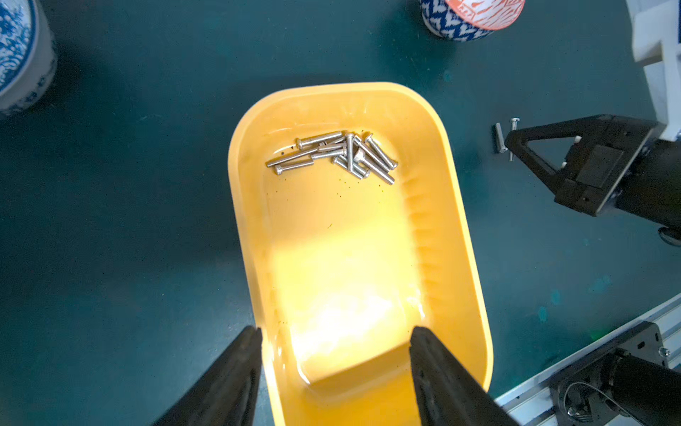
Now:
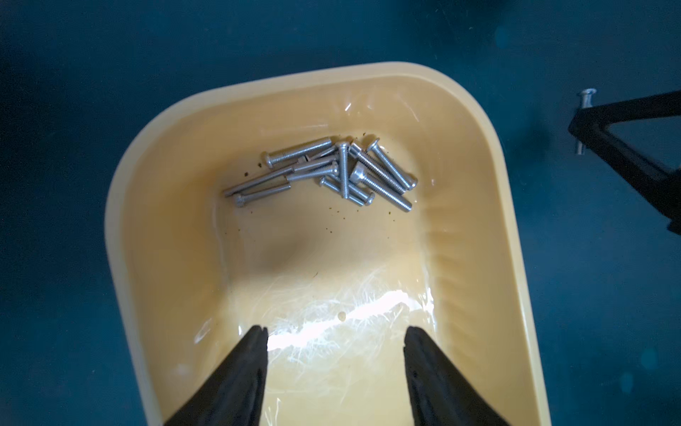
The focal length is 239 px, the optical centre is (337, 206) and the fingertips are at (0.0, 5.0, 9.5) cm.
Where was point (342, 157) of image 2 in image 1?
[349, 143]
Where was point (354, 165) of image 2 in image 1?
[357, 150]
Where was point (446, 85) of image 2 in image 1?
[417, 98]
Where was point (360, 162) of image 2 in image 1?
[360, 148]
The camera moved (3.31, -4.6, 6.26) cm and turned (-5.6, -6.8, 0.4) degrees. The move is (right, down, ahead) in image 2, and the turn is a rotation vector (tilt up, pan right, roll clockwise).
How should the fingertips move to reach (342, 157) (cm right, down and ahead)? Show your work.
In image 1: (349, 143)
Lens distortion: small, but non-square pixels can throw off triangulation
Estimated depth ≈ 14.9 cm
Right of the camera ≈ 0.3 cm
Down from the camera ≈ -2.9 cm
From the fingertips = (right, down, depth) − fingertips = (0.3, -2.9, 14.9) − (0.0, 5.0, 9.5) = (0.3, -7.9, 5.4) cm
Would the fingertips close on that exact spot? no
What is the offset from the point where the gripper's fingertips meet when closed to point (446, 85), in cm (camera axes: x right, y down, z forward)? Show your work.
In image 1: (417, 98)
Lens distortion: small, but non-square pixels can throw off triangulation
Estimated depth ≈ 10.0 cm
Right of the camera ≈ 4.6 cm
Down from the camera ≈ -4.8 cm
From the fingertips = (right, down, depth) − fingertips = (4.6, -4.8, 10.0) − (0.0, 5.0, 9.5) = (4.6, -9.8, 0.5) cm
Would the fingertips close on that exact spot? no
